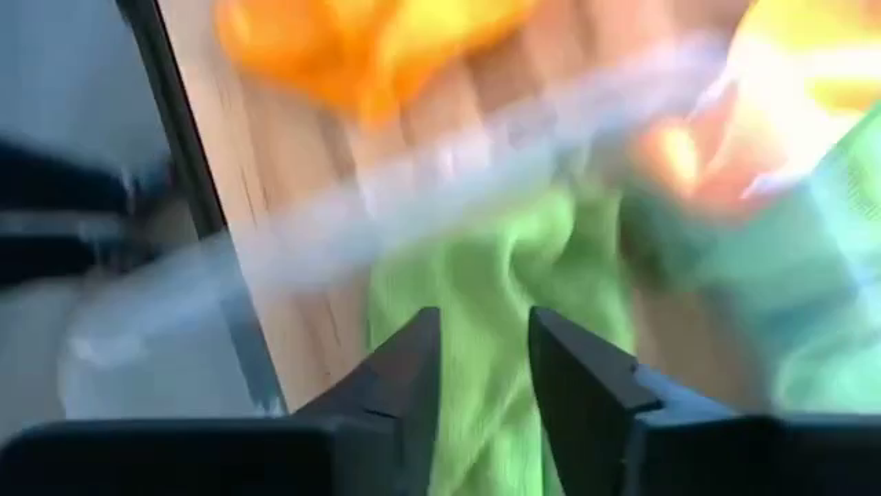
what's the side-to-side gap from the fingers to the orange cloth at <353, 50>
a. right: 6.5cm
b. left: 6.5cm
b. left: 6.5cm
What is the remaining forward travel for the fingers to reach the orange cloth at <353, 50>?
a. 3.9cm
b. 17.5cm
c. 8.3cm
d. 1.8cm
b. 17.5cm
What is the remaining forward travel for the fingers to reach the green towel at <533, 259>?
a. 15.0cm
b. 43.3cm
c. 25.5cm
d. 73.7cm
a. 15.0cm
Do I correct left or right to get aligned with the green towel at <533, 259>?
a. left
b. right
b. right
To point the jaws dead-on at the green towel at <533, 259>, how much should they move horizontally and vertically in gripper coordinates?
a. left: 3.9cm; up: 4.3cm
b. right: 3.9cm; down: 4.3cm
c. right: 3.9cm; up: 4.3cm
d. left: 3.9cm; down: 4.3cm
b. right: 3.9cm; down: 4.3cm
